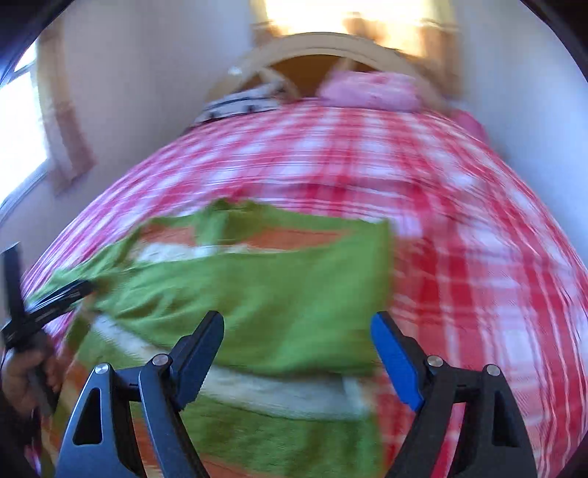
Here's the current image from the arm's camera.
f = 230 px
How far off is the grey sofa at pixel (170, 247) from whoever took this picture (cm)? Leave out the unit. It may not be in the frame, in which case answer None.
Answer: None
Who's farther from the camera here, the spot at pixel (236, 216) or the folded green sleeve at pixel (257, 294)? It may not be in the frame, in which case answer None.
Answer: spot at pixel (236, 216)
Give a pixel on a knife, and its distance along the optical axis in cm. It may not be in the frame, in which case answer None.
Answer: None
